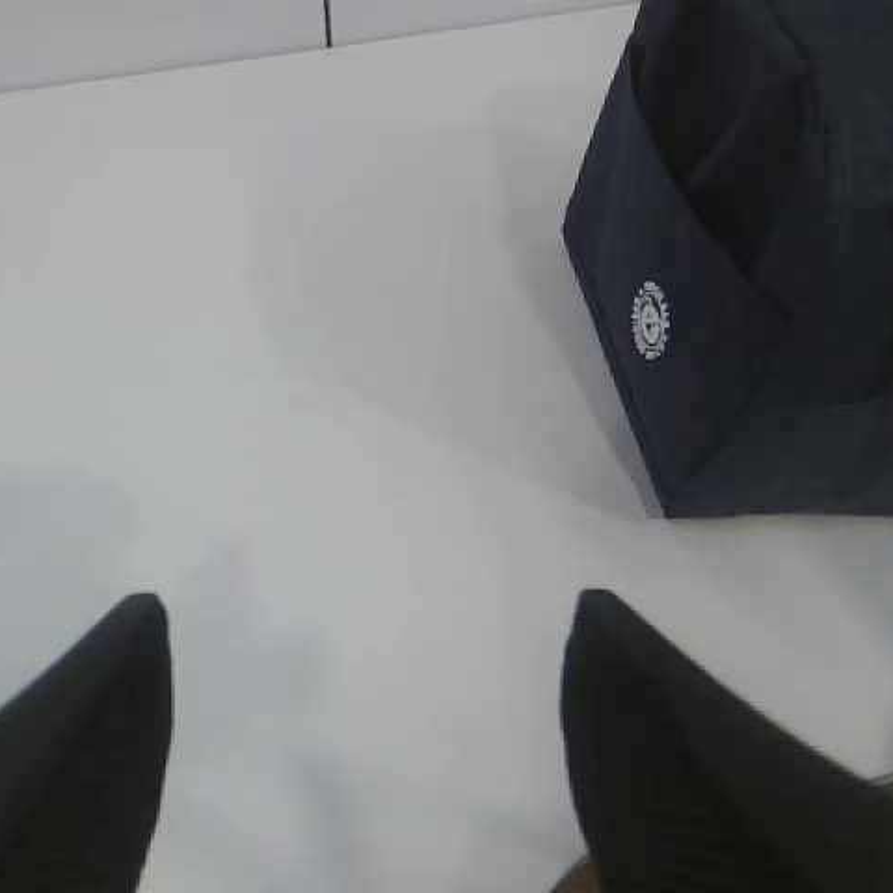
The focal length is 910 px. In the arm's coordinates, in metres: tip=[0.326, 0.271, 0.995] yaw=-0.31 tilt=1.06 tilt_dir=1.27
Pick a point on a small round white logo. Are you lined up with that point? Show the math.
Small round white logo: at (653, 320)
Going straight down, the gripper lands: below the image
Offset right in the image ≈ 0.128 m
Offset up in the image ≈ 0.239 m
Image right, in the arm's axes = (cos(yaw), sin(yaw)) = (cos(-0.31), sin(-0.31)) = (0.952, -0.305)
Image up, in the arm's axes = (-sin(yaw), cos(yaw)) = (0.305, 0.952)
Move = offset right · image right + offset up · image up = 0.128 · (0.952, -0.305) + 0.239 · (0.305, 0.952) = (0.195, 0.188) m
New position = tip + move = (0.326, 0.271) + (0.195, 0.188) = (0.521, 0.459) m
Length of the move = √(0.195² + 0.188²) = 0.271 m
Lined up (within 0.02 m)? 0.271 ≥ 0.02, so no
